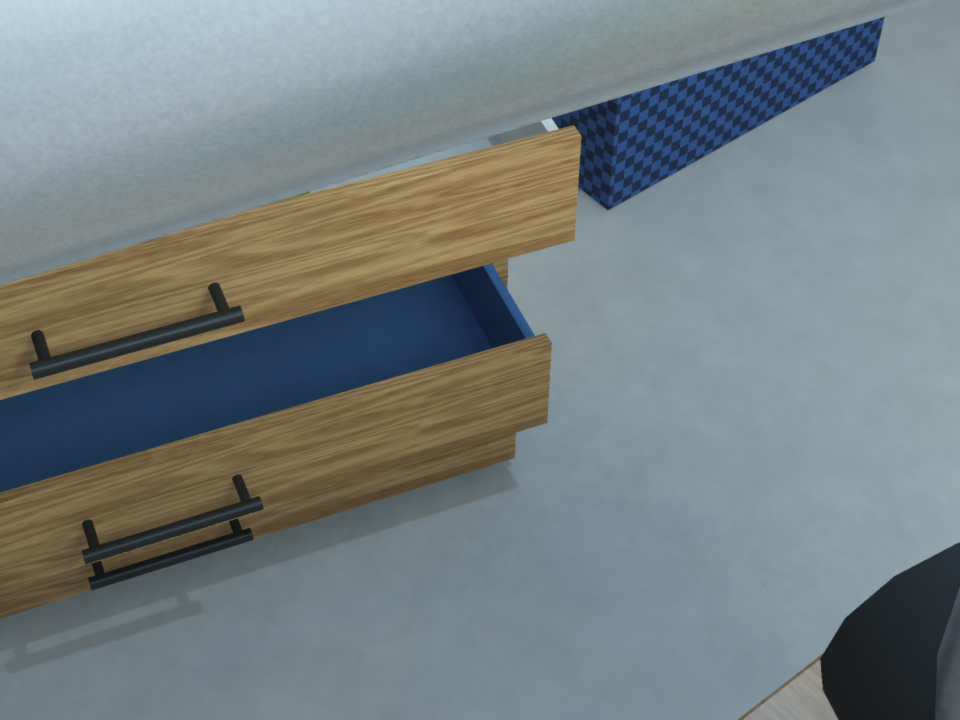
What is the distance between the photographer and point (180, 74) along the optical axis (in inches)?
7.92

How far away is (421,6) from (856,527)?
4.320 feet

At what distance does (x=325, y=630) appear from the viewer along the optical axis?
138.5 centimetres

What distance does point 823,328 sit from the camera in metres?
1.628

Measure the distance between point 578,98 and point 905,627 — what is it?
0.322 m

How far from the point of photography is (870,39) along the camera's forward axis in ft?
6.170

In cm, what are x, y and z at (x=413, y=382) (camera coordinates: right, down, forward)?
(-5.1, 1.7, 127.0)

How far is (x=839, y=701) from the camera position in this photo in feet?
1.752

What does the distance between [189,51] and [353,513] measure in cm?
128.3

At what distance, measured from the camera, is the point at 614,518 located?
146.7 cm

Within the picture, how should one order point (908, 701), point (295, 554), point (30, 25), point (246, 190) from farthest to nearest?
point (295, 554) > point (908, 701) > point (246, 190) > point (30, 25)

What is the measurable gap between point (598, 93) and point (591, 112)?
57.63 inches

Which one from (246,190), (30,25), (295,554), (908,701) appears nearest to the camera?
(30,25)

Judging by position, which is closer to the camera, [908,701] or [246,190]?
[246,190]

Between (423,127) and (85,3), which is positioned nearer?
(85,3)

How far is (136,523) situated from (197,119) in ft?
3.569

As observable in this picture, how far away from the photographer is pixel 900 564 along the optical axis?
1435 mm

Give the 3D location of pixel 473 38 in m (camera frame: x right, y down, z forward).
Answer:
(-0.001, -0.040, 0.208)

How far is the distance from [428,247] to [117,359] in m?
0.221

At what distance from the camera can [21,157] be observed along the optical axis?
202 millimetres

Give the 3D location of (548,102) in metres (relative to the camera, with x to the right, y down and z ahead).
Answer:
(0.009, -0.035, 0.226)

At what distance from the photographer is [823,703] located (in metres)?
0.655
